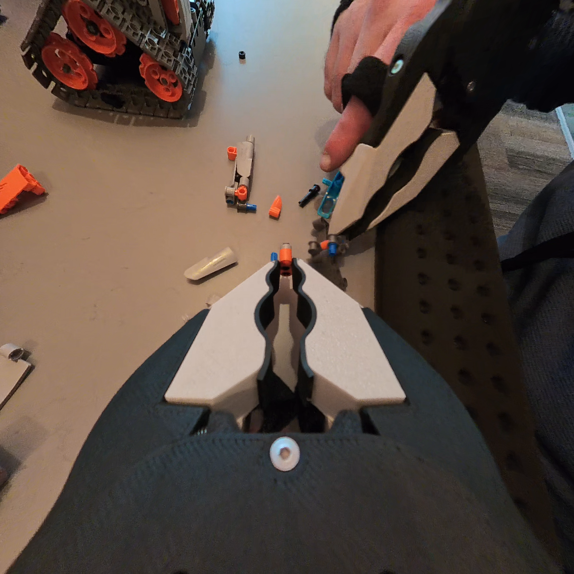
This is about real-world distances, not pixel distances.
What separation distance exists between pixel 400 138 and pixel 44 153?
280 millimetres

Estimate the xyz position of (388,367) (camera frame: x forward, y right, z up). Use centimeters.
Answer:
(7.2, 3.0, -2.4)

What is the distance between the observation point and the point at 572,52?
0.695 ft

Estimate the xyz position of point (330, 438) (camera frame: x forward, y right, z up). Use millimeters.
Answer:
(52, 9, -32)

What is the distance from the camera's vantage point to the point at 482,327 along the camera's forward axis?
6.63 inches

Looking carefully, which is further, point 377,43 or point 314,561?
point 377,43

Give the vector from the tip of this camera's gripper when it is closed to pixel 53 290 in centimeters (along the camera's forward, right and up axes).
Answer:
(1.5, -16.2, -1.8)

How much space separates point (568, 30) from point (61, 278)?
0.451 m

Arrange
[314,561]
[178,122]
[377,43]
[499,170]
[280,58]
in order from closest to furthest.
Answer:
[314,561] < [377,43] < [178,122] < [280,58] < [499,170]

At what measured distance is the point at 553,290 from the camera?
0.624 ft

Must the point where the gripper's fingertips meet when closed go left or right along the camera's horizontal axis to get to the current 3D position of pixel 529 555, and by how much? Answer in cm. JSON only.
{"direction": "right", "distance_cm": 4.0}

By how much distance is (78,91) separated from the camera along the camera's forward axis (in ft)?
0.732

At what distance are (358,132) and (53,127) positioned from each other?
0.263 m

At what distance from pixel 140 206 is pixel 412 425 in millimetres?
226

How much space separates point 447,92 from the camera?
0.145 metres

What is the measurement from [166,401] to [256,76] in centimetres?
33.2

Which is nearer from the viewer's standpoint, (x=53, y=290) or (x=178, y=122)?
(x=53, y=290)

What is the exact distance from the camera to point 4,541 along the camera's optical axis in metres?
0.122

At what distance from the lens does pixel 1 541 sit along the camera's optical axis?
0.122m

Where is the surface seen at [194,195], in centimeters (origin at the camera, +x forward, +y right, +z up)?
(20.5, -7.9, 7.7)

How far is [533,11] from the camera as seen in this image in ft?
0.409

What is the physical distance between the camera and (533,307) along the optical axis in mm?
196

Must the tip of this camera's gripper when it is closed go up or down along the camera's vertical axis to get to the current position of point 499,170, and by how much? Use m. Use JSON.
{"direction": "up", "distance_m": 0.652}

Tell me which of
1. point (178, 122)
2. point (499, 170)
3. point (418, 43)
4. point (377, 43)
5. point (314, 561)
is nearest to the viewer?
point (314, 561)

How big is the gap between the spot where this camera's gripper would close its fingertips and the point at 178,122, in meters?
0.194

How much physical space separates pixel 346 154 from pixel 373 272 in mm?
90

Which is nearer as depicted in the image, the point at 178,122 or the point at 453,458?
the point at 453,458
